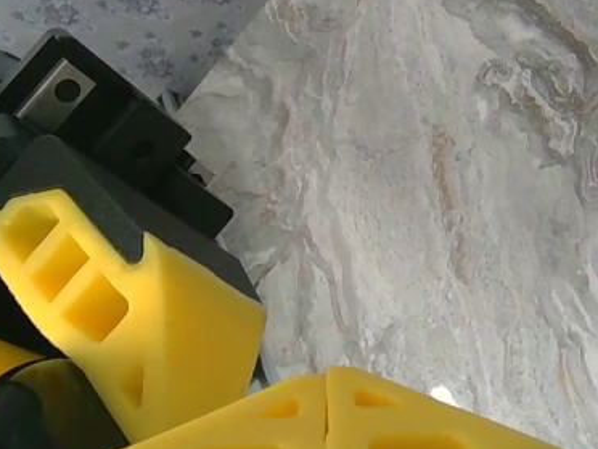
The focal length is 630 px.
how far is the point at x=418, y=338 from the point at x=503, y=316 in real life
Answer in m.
From the point at x=503, y=316 to the point at x=418, y=338 it is 0.062 metres.
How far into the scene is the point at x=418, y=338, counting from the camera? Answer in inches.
Seen from the camera, the point at x=418, y=338 lies at a depth of 16.7 inches.
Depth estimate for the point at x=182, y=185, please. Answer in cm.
The distance between the lens and the point at x=182, y=185 is 17.2 centimetres.
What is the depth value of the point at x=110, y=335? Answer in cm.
The depth of the point at x=110, y=335 is 11.0 centimetres.
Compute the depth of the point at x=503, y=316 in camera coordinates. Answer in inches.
The depth of the point at x=503, y=316 is 15.3 inches.
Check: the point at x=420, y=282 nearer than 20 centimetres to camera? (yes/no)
no
